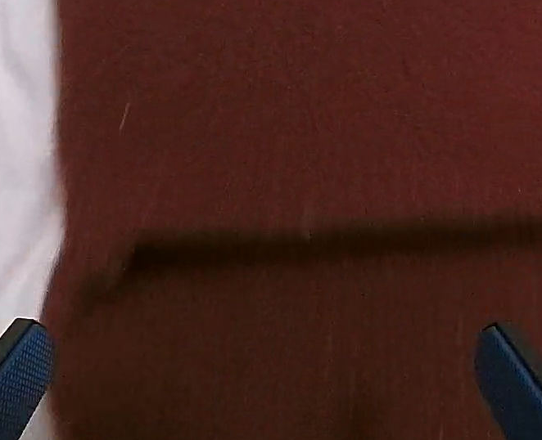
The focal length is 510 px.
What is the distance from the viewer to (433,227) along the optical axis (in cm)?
18.0

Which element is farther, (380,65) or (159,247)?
(380,65)

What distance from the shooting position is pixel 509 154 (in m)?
0.19

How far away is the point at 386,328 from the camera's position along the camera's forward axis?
17.0cm

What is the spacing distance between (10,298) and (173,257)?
6.5cm

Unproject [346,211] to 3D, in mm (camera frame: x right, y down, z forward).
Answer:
(27, -3, 178)

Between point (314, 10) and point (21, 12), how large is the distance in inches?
5.62

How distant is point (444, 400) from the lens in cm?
16.2

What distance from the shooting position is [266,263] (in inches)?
6.87

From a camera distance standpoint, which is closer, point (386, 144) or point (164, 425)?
point (164, 425)

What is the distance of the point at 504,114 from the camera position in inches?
7.88

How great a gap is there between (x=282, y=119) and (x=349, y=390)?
101 mm

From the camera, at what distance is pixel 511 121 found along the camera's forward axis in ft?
0.65

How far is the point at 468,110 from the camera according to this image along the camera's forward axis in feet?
0.65

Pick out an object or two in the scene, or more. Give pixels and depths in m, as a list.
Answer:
- dark red sweater [420, 115]: 0.195 m

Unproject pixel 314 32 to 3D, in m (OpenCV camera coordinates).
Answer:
(0.019, -0.080, 0.205)

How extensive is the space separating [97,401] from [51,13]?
17.8 centimetres

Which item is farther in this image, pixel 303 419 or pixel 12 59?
pixel 12 59
